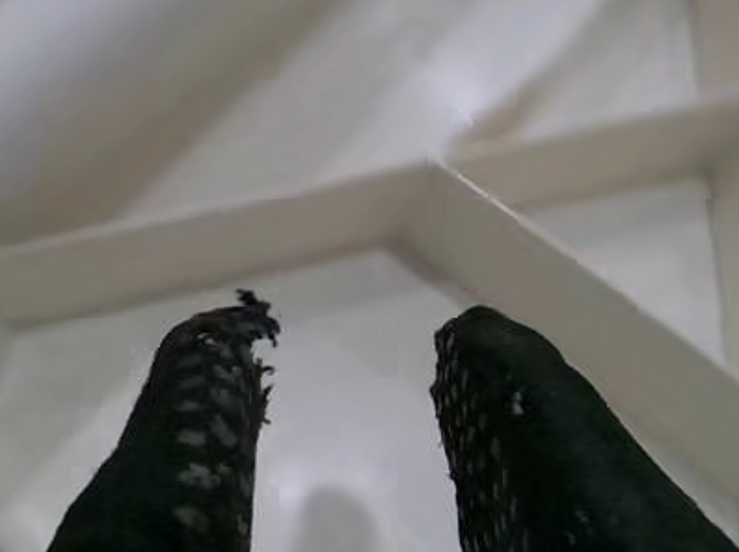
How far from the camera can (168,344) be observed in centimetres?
8.6

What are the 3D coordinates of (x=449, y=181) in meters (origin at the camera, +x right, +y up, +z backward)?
(0.018, 0.022, -0.176)

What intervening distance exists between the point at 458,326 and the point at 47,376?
0.107 metres

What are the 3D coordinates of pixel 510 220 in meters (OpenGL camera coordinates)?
(0.031, 0.012, -0.172)

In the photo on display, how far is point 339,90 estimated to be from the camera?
0.663ft

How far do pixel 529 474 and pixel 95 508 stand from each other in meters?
0.039

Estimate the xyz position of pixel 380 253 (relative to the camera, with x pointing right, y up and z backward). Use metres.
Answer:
(0.002, 0.006, -0.202)

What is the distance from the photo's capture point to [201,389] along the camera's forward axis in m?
0.074

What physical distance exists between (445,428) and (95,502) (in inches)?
1.90

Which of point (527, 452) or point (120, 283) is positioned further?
point (120, 283)

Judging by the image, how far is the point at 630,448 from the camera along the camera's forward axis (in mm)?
69

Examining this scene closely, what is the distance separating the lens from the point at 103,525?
59 mm

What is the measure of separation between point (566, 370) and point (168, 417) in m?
0.040

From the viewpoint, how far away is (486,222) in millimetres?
176

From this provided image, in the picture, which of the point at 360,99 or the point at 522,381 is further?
the point at 360,99

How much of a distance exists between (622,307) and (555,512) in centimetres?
11.0

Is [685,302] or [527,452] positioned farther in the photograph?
[685,302]

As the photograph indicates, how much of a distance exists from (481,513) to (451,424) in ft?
0.045

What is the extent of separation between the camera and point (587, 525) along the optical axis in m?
0.062

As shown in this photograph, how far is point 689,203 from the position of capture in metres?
0.232

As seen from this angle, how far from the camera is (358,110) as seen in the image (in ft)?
0.655
